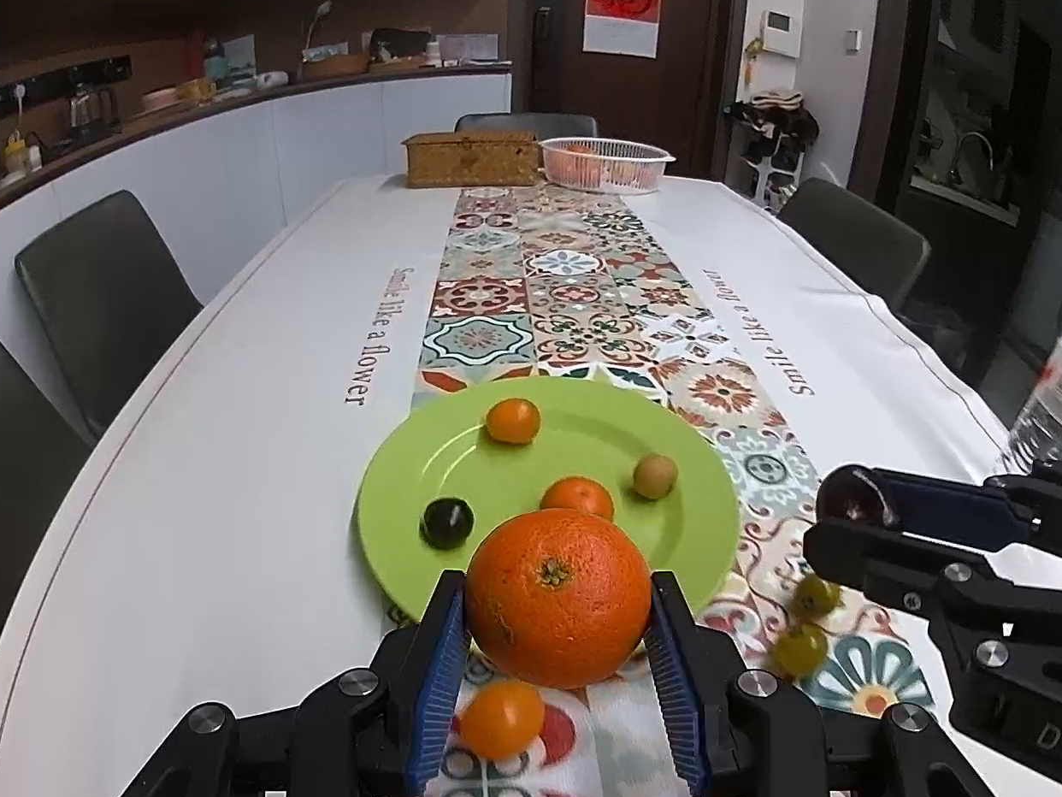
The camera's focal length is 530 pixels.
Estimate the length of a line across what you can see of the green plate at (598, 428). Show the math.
Actual size ≈ 22.2 cm
Edges: (357, 501), (733, 490)
Size in pixels = sqrt((733 - 357)^2 + (501 - 490)^2) = 376 px
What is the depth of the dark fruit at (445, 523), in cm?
28.5
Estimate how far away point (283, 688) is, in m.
0.217
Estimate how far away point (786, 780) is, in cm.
5.6
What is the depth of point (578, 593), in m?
0.098
